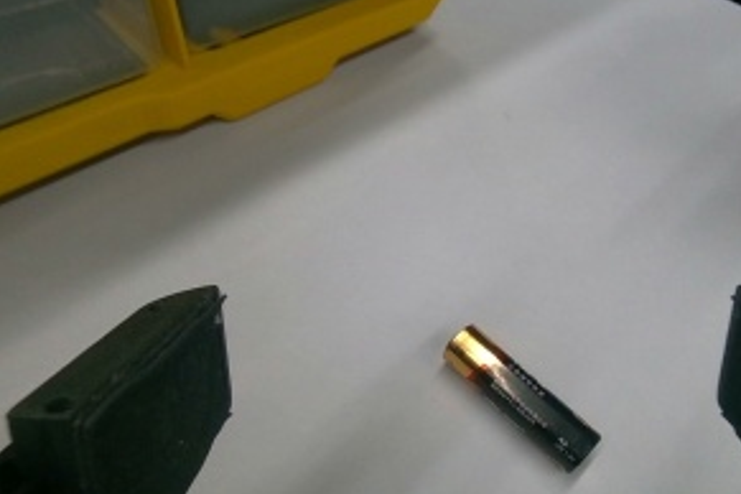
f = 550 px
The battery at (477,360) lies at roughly 16 cm from the camera.
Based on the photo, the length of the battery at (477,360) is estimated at 5 cm.
